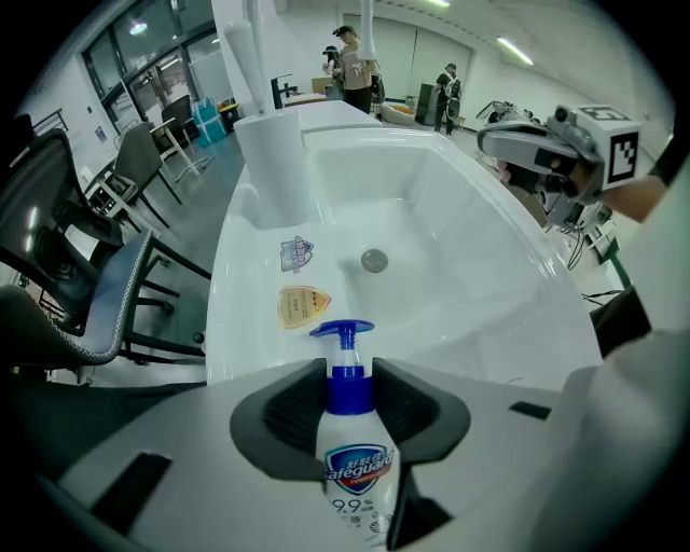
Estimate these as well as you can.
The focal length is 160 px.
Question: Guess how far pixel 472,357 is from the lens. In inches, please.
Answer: 10.3

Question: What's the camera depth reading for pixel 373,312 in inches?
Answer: 12.7

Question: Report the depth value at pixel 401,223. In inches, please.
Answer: 15.4

